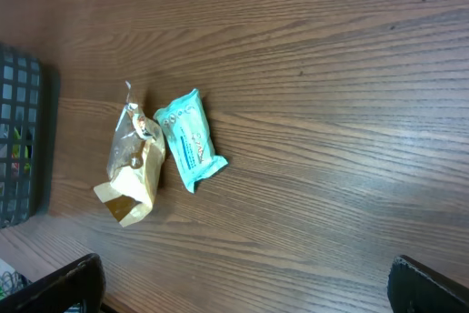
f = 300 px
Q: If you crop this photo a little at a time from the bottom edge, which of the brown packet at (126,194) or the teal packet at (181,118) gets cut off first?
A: the brown packet
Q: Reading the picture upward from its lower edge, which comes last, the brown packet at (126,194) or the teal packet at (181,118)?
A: the teal packet
